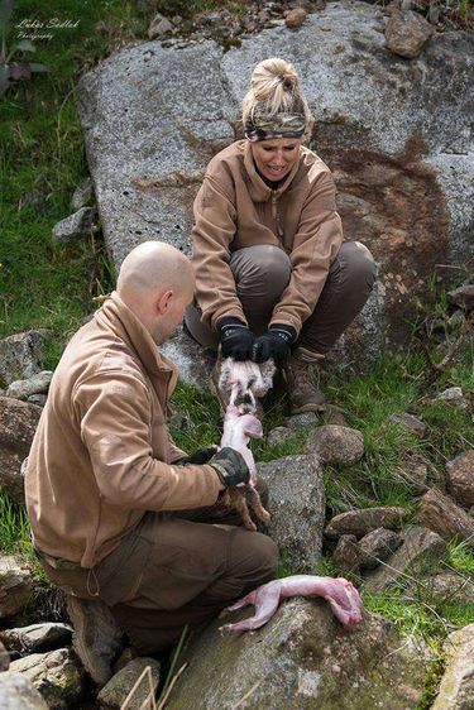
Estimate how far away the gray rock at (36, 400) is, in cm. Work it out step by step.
Edges: (26, 400), (46, 400)
Actual span: about 9.0 cm
Span in the image = 46 - 26 = 20 px
Focal length: about 1190 px
Depth = focal length * actual span / span in the image = 1190 * 9.0 / 20 = 535.5 cm
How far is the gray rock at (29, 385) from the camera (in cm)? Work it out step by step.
Edges: (6, 395), (51, 378)
Actual span: about 22.5 cm
Span in the image = sqrt((51 - 6)^2 + (395 - 378)^2) = 48 px
Depth = focal length * actual span / span in the image = 1190 * 22.5 / 48 = 557.8 cm
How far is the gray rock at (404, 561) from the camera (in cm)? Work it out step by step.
Edges: (424, 527), (372, 594)
Actual span: about 32.5 cm
Span in the image = sqrt((424 - 372)^2 + (594 - 527)^2) = 85 px
Depth = focal length * actual span / span in the image = 1190 * 32.5 / 85 = 455.0 cm
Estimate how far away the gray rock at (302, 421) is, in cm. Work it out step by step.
Edges: (286, 424), (318, 419)
Actual span: about 15.1 cm
Span in the image = sqrt((318 - 286)^2 + (424 - 419)^2) = 32 px
Depth = focal length * actual span / span in the image = 1190 * 15.1 / 32 = 561.5 cm
